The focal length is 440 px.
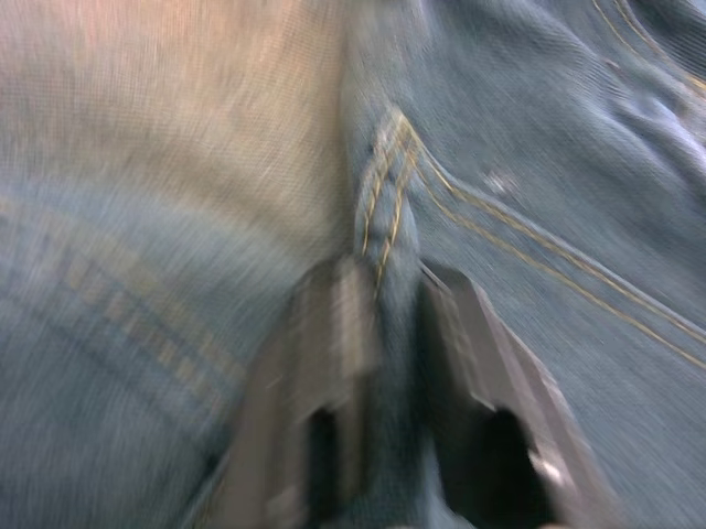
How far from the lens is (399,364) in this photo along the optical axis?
0.078 metres

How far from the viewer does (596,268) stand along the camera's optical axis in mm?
109

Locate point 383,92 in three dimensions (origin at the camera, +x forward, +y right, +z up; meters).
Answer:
(0.109, 0.008, 0.043)

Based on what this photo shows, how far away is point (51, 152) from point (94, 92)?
1.9 centimetres

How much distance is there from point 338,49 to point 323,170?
0.038m

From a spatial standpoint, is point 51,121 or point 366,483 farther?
point 51,121

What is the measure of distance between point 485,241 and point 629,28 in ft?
0.327

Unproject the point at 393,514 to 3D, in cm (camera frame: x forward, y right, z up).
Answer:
(7.2, 0.7, -4.2)

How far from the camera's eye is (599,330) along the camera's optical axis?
10.5cm

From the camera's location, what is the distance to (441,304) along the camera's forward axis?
0.232 feet

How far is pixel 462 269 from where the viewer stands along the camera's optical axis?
0.331ft

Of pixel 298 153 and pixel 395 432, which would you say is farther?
pixel 298 153

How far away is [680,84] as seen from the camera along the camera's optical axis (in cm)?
13.4

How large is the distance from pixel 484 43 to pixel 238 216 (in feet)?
0.290

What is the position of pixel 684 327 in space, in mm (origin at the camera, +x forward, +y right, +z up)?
(107, 83, -16)

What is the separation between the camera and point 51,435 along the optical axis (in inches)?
2.81

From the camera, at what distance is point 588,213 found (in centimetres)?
11.4

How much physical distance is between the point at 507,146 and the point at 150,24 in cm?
10.1

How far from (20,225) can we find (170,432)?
0.160 ft

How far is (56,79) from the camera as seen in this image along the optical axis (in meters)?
0.100
